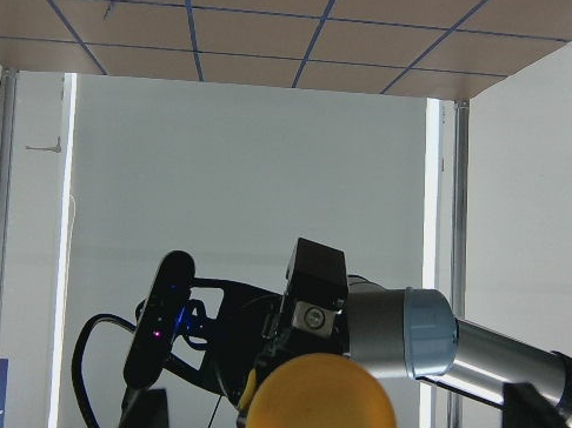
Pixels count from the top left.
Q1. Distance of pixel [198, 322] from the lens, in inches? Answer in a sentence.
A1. Pixel [198, 322] lies at roughly 13.9 inches from the camera.

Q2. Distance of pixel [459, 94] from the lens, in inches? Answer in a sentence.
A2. Pixel [459, 94] lies at roughly 56.7 inches from the camera.

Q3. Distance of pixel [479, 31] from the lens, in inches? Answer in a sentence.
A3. Pixel [479, 31] lies at roughly 39.4 inches from the camera.

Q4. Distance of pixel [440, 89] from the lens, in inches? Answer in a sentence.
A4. Pixel [440, 89] lies at roughly 54.9 inches from the camera.

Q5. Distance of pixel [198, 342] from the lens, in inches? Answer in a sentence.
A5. Pixel [198, 342] lies at roughly 15.0 inches from the camera.

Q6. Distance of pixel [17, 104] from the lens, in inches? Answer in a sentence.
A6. Pixel [17, 104] lies at roughly 51.3 inches from the camera.

